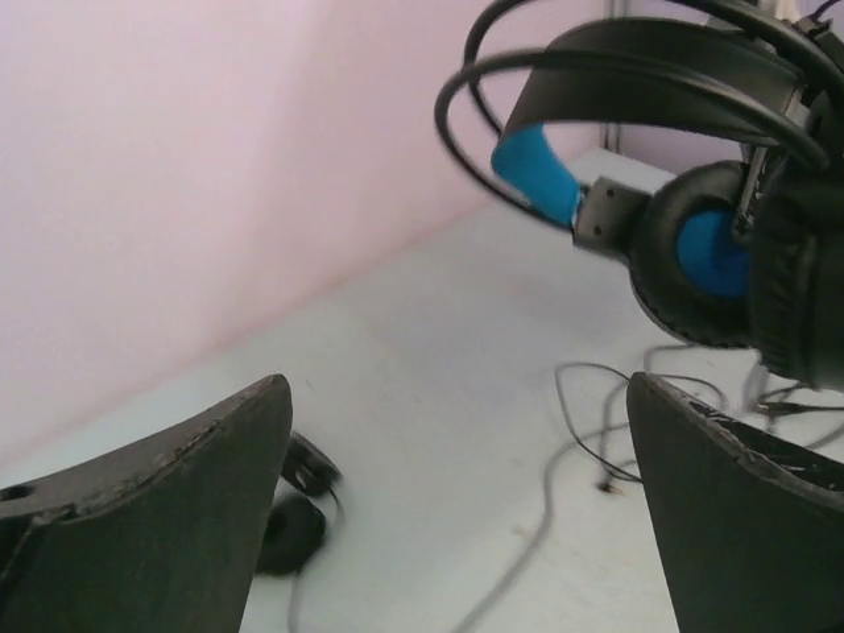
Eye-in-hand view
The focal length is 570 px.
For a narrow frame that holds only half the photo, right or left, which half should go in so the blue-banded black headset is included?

right

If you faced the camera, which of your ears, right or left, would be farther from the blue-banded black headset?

right

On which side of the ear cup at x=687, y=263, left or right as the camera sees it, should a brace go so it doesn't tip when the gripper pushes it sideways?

right

